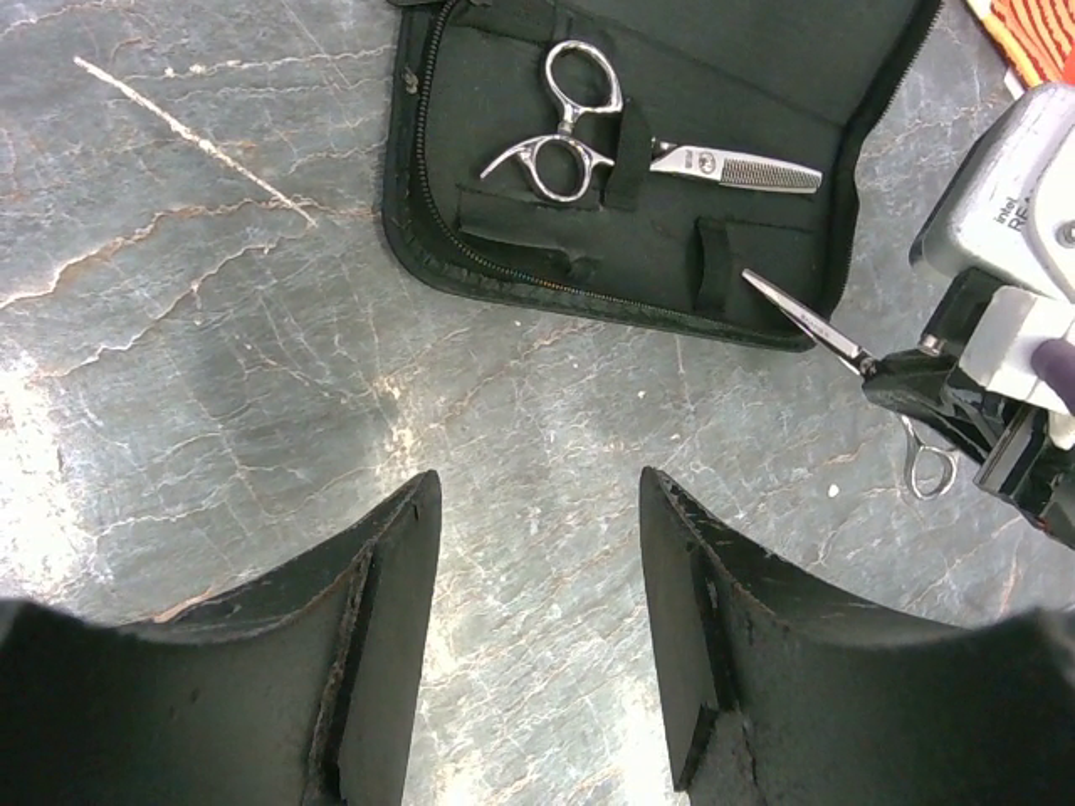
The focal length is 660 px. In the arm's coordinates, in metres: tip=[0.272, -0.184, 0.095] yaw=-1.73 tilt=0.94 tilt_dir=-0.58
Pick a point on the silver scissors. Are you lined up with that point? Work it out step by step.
Silver scissors: at (733, 168)
Spot straight below the gripper: (418, 449)
Offset right in the image ≈ 0.133 m
Offset up in the image ≈ 0.111 m
Image right, in the arm's axes = (cos(yaw), sin(yaw)) = (cos(-1.73), sin(-1.73)) = (-0.159, -0.987)
Image up, in the arm's axes = (-sin(yaw), cos(yaw)) = (0.987, -0.159)
Move = offset right × image right + offset up × image up = 0.133 × (-0.159, -0.987) + 0.111 × (0.987, -0.159) = (0.088, -0.149) m
New position = tip + move = (0.272, -0.184) + (0.088, -0.149) = (0.360, -0.333) m
Length of the move = √(0.088² + (-0.149)²) = 0.173 m
Lined up (within 0.02 m)? 0.173 ≥ 0.02, so no
